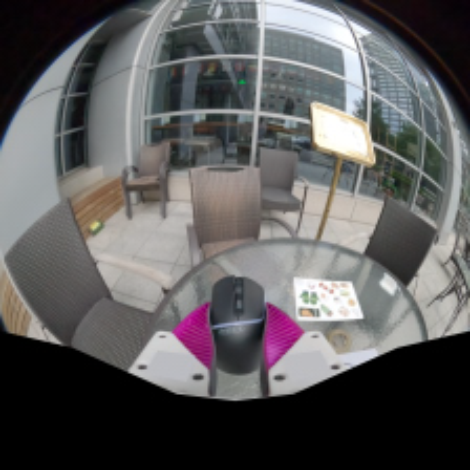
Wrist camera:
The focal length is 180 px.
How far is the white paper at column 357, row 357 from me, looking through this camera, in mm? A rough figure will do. 285 millimeters
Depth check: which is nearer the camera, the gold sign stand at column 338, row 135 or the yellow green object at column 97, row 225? The gold sign stand
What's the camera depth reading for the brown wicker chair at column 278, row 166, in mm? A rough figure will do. 2222 millimeters
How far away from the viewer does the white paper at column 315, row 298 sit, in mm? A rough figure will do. 465 millimeters
